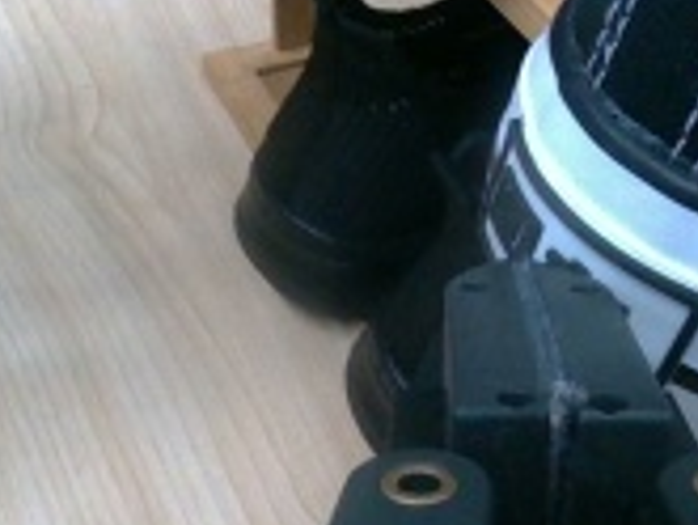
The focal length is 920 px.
1. Between point x=243, y=446 and point x=145, y=205, how far is it, in centimetres?
Approximately 12.8 cm.
2. Is point x=243, y=446 set back farther from the camera than point x=145, y=205?
no
3. Measure point x=310, y=86 to point x=382, y=184, straight line. I need it in centimetres.
Somewhere around 4.1 cm.
4. closest to cam between point x=310, y=86 and point x=78, y=298?
Going with point x=310, y=86.
5. How far back from the lens is point x=382, y=184, in centimetres?
About 32.0 cm from the camera.
6. Does point x=281, y=192 fall at a range of less than 68 cm from the camera?
yes
7. Please tell me the depth of point x=82, y=425 as seen from the camera. I need it in centimetres.
I'd estimate 33.8 cm.
